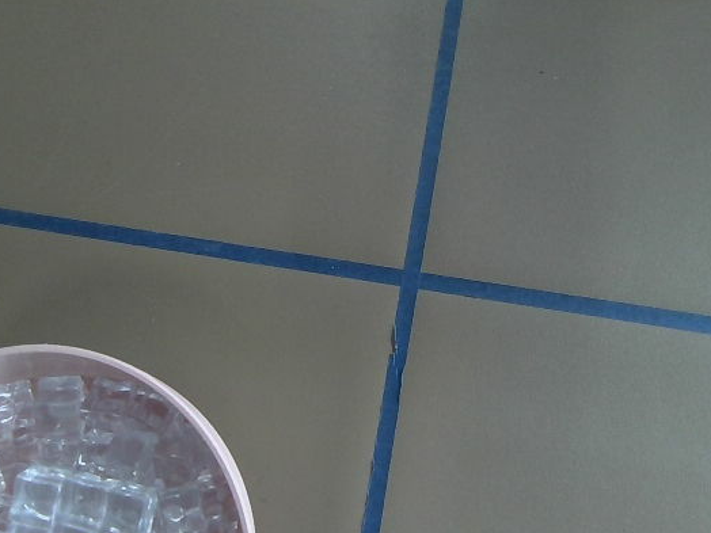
**Roughly how far is pixel (506, 83) from pixel (235, 376) in the actual scene? [cm] A rough figure will do. Say it as you would aloud.**
twenty-four centimetres

**Tell me the distance between the camera and pixel (457, 79). [cm] A rough figure will do. Say it as you would aloud.**
thirty-eight centimetres

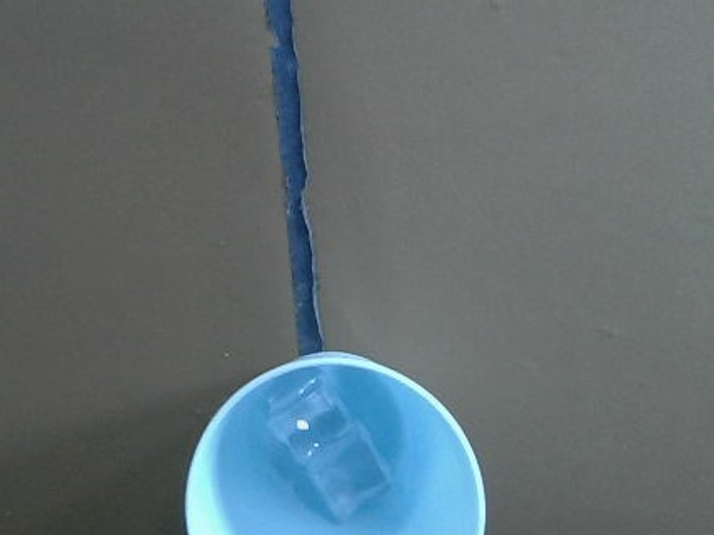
**Roughly how far is pixel (115, 70) from pixel (502, 79) in the actual scene? [cm] A rough figure will do. Say it as you would aloud.**
fourteen centimetres

**Tell me the distance between the camera and pixel (502, 79). [cm] A rough figure will do. Say it as you would aloud.**
twenty-eight centimetres

